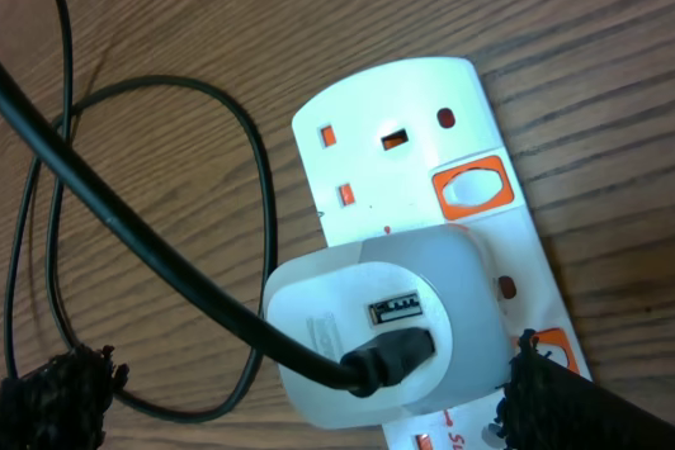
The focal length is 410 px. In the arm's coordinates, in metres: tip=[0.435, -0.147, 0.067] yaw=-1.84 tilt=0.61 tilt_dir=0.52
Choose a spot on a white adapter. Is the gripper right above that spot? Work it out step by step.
White adapter: at (371, 287)
Going straight down, the gripper lands at: (339, 350)
Offset right in the picture ~ 0.009 m
Offset up in the picture ~ 0.018 m
Picture right, in the arm's axes = (cos(yaw), sin(yaw)) = (cos(-1.84), sin(-1.84)) = (-0.266, -0.964)
Picture up, in the arm's axes = (-sin(yaw), cos(yaw)) = (0.964, -0.266)
Move = offset right * picture right + offset up * picture up = 0.009 * (-0.266, -0.964) + 0.018 * (0.964, -0.266) = (0.015, -0.013) m
Goal = tip + move = (0.435, -0.147) + (0.015, -0.013) = (0.450, -0.160) m
Distance to move = sqrt(0.015**2 + (-0.013)**2) = 0.01985 m
Lined up (within 0.02 m)? 0.01985 < 0.02, so yes
